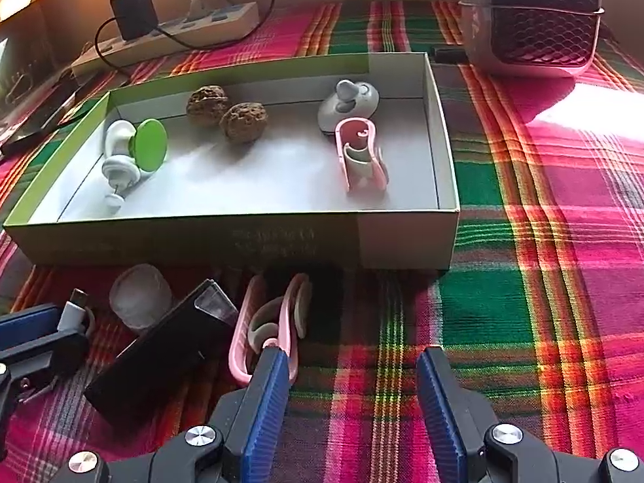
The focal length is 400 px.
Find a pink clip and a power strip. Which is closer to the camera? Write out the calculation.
Pink clip: pixel (277, 321), depth ≈ 14.7 cm
Power strip: pixel (229, 23), depth ≈ 37.1 cm
Compare the depths: 14.7 < 37.1
Closer to the camera: pink clip
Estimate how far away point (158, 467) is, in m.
0.065
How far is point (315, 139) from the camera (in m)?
0.234
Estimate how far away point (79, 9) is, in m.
0.443
